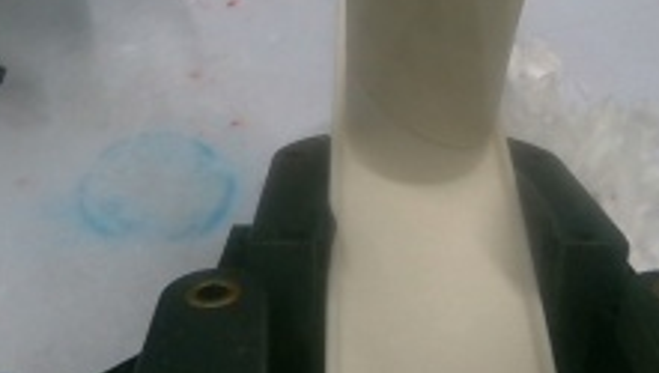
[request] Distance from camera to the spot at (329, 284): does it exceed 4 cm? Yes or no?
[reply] yes
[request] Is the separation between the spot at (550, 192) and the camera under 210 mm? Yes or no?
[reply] yes
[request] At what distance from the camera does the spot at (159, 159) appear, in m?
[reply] Somewhere near 0.22 m.
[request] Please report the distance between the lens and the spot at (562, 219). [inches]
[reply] About 3 in from the camera.
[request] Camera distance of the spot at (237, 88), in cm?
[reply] That's 24 cm.
